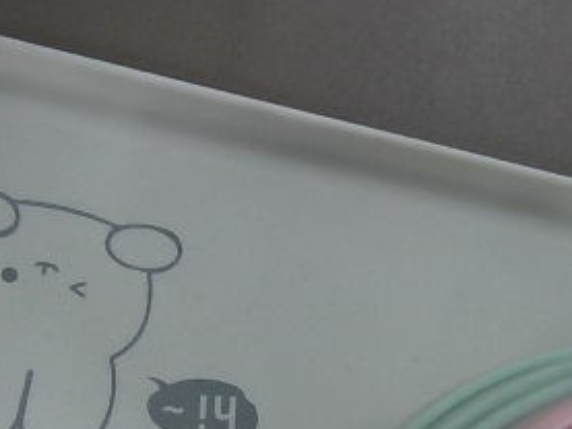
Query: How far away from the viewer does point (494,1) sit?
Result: 0.271 m
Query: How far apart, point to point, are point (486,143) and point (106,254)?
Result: 0.107 m
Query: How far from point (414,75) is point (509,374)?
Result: 0.084 m
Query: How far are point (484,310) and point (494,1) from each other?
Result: 0.086 m
